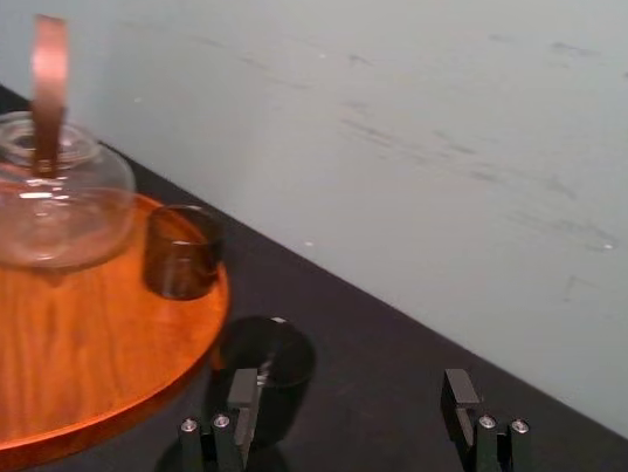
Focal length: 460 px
- camera-to-surface at 142,189 distance: 57.5 centimetres.
- the surface at 425,387 depth (from camera): 40.3 centimetres.
- the surface at 330,171 depth from viewpoint: 50.4 centimetres.
- which nearer the surface at 201,354 or the surface at 421,395: The surface at 201,354.
- distance from camera to the surface at 112,36: 60.3 centimetres.
